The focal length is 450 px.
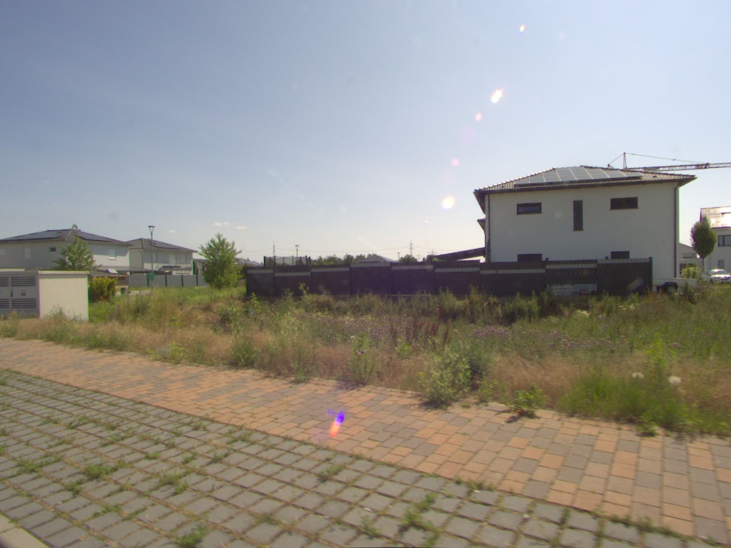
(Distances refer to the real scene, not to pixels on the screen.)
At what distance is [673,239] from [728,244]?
123 feet

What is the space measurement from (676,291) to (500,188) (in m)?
10.9

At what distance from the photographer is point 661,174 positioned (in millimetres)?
25046

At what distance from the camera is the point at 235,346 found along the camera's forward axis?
731 centimetres

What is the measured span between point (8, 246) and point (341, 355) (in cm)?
6558

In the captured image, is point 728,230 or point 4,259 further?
point 4,259

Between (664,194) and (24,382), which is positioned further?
(664,194)

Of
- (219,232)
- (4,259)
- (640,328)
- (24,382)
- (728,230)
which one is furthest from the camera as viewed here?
(4,259)

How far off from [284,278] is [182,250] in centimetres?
5314

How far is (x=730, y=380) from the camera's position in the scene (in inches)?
198

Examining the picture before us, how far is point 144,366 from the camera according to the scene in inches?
293

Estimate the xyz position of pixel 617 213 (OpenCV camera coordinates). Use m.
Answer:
(14.63, -3.35, 25.25)

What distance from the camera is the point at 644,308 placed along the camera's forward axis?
56.3ft

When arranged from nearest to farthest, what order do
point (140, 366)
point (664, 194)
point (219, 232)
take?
point (140, 366) < point (664, 194) < point (219, 232)

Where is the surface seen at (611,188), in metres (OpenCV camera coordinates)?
(14.27, -4.75, 25.37)

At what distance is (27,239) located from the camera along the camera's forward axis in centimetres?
5542

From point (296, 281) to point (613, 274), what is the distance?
1783cm

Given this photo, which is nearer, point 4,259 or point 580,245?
point 580,245

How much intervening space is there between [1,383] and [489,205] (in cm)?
2519

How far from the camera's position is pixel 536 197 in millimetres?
26698

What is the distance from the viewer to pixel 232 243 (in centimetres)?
3727

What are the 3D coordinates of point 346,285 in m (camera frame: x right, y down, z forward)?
(-1.07, 0.66, 26.77)

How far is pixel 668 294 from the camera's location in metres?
21.4
